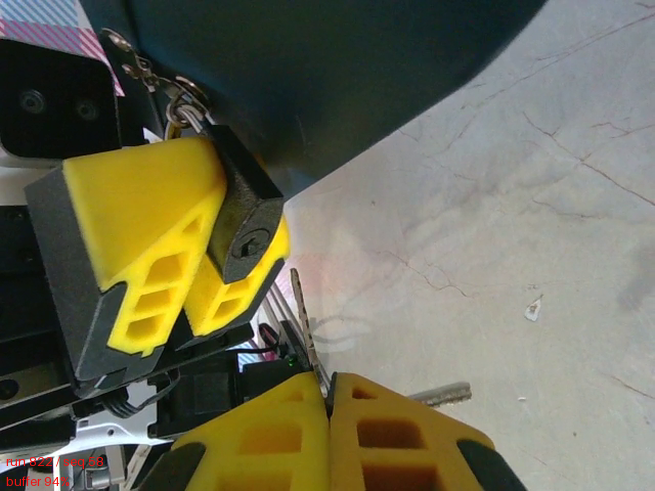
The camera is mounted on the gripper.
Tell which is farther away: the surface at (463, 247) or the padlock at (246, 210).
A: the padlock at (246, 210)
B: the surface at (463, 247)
B
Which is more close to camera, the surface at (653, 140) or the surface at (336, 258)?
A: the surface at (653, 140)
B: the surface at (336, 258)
A
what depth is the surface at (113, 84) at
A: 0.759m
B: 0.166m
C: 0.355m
B
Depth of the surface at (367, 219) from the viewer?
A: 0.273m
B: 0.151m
A
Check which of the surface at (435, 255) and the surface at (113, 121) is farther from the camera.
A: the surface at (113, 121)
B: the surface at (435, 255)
B
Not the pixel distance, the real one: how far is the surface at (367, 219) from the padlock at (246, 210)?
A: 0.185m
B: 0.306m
A
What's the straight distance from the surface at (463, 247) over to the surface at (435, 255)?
0.022m
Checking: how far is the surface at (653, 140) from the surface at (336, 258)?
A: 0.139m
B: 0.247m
B
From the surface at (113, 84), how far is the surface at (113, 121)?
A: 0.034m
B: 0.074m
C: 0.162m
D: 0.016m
D
